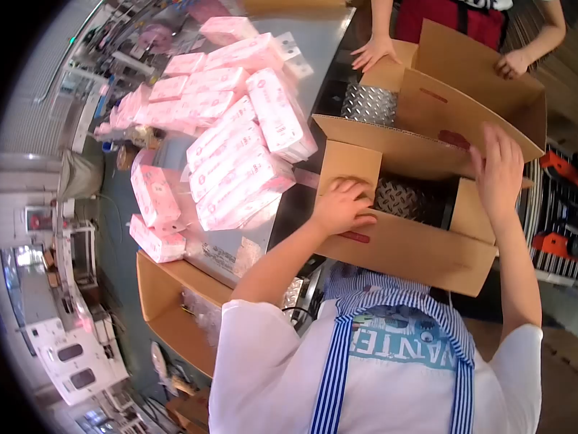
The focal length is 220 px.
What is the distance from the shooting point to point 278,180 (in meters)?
0.519

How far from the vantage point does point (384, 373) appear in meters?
0.169

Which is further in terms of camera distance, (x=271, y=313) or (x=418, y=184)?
(x=418, y=184)

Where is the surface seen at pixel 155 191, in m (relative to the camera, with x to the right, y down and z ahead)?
(-0.505, -0.096, 0.726)

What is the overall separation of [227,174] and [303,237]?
0.263 meters

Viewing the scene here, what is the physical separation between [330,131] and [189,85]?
1.757 feet

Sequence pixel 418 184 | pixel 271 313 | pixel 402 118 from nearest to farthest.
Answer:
pixel 271 313 < pixel 402 118 < pixel 418 184

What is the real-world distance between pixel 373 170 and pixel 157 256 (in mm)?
709

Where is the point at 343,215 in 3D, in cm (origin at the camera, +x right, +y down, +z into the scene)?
(10.9, -0.2, 43.5)

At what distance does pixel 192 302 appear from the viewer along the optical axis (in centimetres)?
96.8

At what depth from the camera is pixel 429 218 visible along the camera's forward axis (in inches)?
28.15

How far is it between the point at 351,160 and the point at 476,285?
0.416m

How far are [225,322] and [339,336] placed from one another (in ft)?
0.551

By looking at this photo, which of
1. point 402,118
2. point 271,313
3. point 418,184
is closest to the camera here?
point 271,313

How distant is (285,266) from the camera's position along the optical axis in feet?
1.228

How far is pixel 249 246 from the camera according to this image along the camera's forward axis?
65.8 centimetres

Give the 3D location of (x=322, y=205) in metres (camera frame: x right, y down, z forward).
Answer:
(0.069, -0.024, 0.459)

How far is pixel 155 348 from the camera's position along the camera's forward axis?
2.433 metres

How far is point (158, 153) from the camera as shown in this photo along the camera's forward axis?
1.551 metres

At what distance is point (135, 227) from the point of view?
72.6 cm

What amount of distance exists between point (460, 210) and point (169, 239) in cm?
85.3
